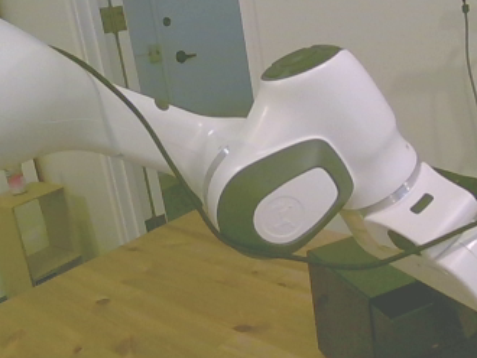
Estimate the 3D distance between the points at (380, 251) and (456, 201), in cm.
14.9
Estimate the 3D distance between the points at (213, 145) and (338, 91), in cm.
13.1
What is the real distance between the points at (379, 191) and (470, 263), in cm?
9.1
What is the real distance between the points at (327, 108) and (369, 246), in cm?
22.2
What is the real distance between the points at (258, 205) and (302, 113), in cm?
7.8
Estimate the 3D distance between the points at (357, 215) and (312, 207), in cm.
6.7
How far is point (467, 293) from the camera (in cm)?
47.6
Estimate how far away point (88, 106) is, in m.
0.45
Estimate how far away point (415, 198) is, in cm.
47.5
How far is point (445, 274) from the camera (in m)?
0.49
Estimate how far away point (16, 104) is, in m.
0.36
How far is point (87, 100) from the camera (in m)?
0.45
